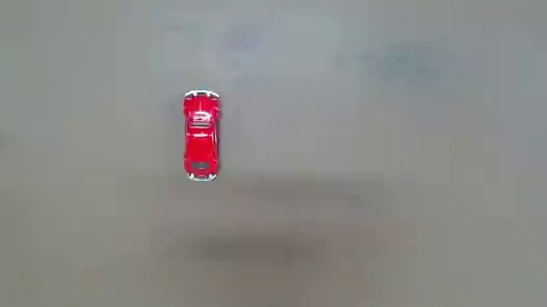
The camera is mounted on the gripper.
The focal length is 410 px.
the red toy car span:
117 mm
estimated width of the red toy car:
44 mm
